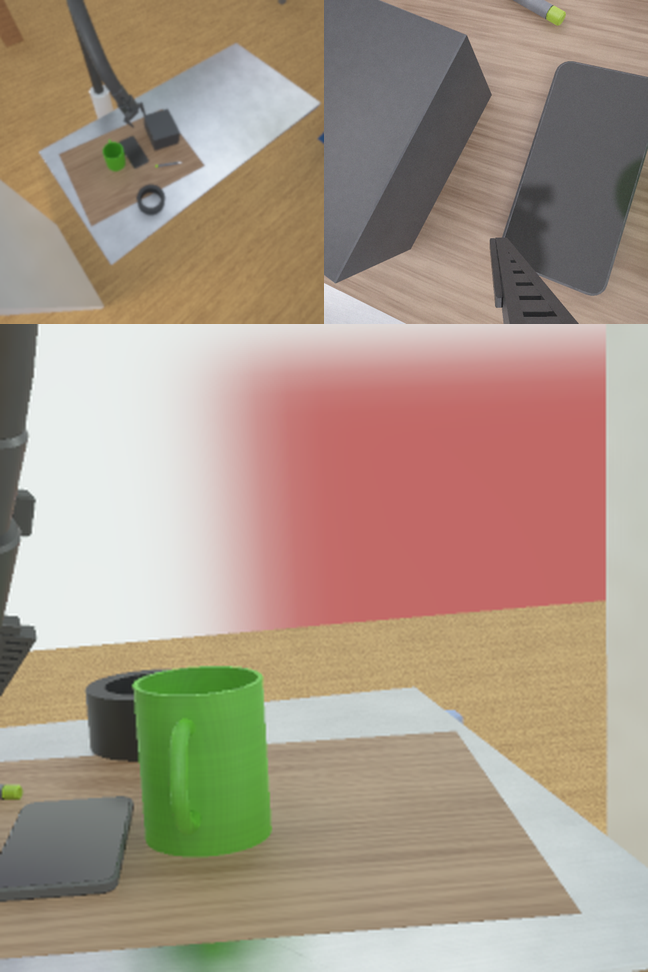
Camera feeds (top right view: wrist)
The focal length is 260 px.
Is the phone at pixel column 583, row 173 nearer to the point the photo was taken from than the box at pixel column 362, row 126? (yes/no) no
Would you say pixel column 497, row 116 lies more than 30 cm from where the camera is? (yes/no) no
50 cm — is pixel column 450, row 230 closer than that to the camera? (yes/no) yes
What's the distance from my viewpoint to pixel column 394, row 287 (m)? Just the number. 0.205
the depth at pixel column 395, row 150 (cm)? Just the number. 12.8
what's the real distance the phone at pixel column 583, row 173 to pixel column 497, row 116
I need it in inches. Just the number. 3.0
